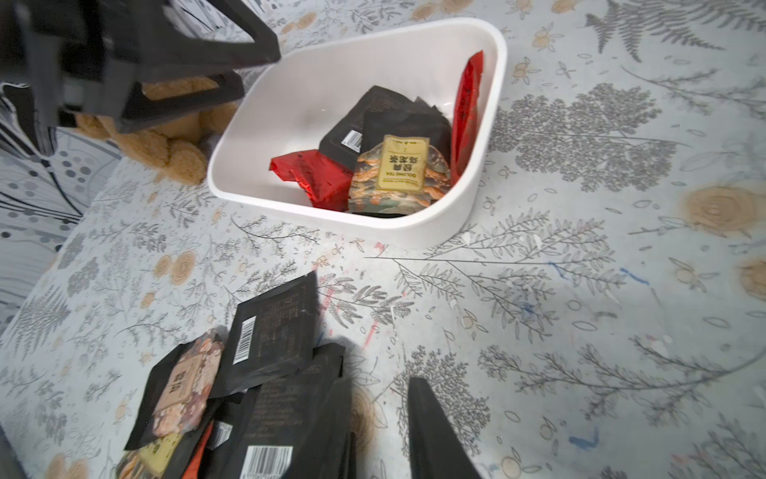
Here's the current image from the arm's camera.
### To grab the white storage box at column 413, row 60, do I steer left or right?
Right

### Estimate the sideways and vertical offset of the tan label at column 405, row 152 from the gripper's line of sight.
Right by 19 mm / up by 50 mm

### remaining end effector advance to the tan label at column 405, row 152?
163 mm

### Lateral offset, tool tip to the barcode at column 245, row 336?
Left by 114 mm

### For the white storage box at column 413, row 60, give the up-or-down offset from the gripper's boresight in the wrist image.
Up by 113 mm

### Distance from the jaw tips to the barcode at column 245, row 336 along the approach axis?
105 mm

### How far in front of the end effector tip, along its axis, is the white storage box at column 413, row 60?
211 mm

